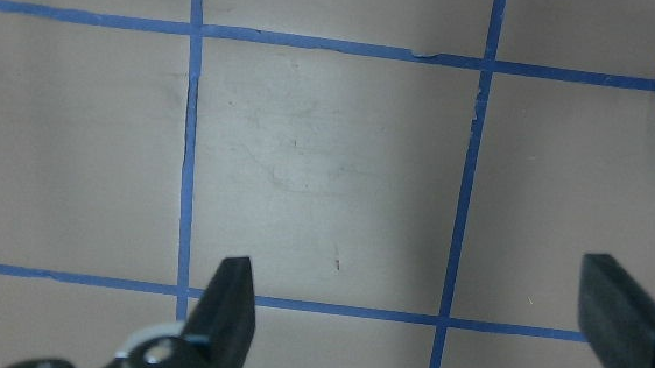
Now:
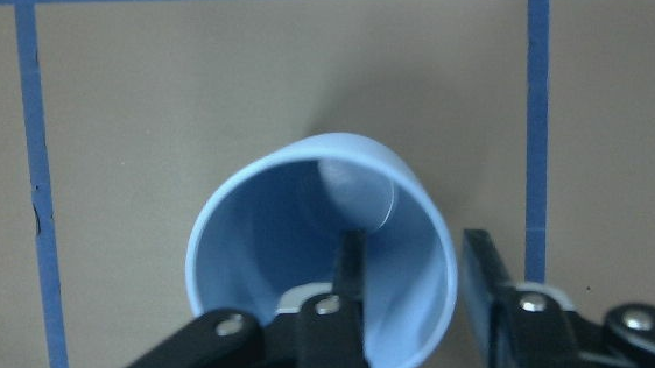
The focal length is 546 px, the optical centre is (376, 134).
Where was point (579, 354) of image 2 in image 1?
on the gripper
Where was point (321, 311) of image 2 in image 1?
on the gripper
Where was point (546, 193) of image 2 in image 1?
out of view
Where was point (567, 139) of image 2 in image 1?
out of view
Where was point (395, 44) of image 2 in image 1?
out of view
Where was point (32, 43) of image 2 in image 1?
out of view
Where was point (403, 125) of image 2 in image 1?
out of view
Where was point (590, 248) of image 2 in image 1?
out of view
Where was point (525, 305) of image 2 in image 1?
on the gripper
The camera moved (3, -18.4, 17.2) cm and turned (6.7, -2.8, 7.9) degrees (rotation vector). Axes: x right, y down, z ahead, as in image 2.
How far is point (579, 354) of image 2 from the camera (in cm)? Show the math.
Match in image 1: it moves with the camera, so can't triangulate
Estimated depth ≈ 9.1 cm
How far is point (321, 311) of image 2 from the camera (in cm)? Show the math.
Match in image 1: it moves with the camera, so can't triangulate
Estimated depth ≈ 11.1 cm
